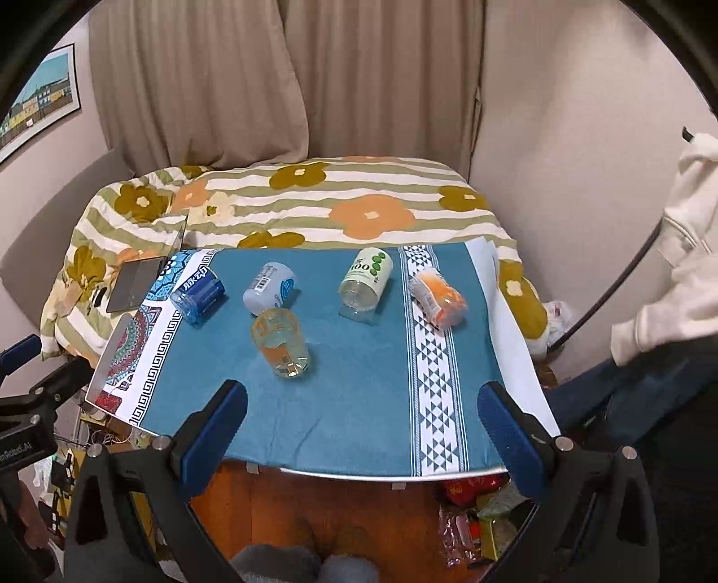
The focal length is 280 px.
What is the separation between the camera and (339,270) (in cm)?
49.5

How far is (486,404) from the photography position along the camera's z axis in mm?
103

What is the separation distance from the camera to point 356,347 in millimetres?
393

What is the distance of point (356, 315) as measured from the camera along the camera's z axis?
42.8 cm

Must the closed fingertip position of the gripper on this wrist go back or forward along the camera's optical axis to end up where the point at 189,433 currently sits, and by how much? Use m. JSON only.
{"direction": "back", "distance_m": 0.059}

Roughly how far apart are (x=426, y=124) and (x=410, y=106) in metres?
0.141

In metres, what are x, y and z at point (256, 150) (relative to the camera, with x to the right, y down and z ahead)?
(-0.578, -0.870, 1.291)

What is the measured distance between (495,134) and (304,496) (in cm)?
174.5

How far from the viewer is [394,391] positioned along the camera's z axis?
0.348 m

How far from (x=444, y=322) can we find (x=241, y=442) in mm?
323

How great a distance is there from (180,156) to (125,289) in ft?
3.383

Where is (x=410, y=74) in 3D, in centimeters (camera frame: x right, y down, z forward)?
(26.1, -119.3, 102.4)

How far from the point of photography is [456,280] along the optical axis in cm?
47.4

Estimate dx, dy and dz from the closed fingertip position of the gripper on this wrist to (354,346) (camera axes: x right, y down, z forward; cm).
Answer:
(-0.9, 2.2, 26.5)

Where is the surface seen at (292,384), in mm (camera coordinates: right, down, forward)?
(-90, 106, 356)

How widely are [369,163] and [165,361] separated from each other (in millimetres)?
1173

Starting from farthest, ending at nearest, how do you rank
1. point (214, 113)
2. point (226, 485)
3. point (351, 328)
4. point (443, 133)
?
point (443, 133), point (214, 113), point (226, 485), point (351, 328)

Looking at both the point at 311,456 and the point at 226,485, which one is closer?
the point at 311,456

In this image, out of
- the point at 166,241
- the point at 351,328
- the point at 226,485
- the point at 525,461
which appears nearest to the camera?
the point at 525,461

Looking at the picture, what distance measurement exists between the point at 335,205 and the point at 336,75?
801 mm

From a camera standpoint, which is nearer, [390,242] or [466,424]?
[466,424]

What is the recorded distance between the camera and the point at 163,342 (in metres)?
0.392

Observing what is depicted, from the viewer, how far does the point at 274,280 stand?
1.319 feet

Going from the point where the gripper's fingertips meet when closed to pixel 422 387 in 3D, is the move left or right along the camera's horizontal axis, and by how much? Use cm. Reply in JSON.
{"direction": "right", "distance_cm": 8.2}

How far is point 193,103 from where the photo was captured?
99.5 centimetres

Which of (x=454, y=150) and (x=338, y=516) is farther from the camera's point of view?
(x=454, y=150)

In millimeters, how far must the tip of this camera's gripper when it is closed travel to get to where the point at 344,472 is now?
218
